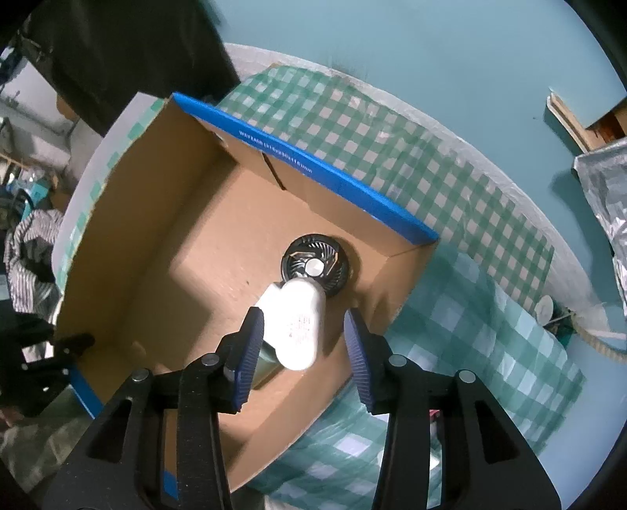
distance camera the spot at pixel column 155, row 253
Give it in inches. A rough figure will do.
10 inches

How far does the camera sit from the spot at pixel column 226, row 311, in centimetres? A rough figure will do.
23 centimetres

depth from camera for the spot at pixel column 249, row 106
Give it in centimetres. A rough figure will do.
64 centimetres

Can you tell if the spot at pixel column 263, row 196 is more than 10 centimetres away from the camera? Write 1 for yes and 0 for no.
1

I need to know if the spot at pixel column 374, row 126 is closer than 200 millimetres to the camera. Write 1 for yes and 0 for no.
0

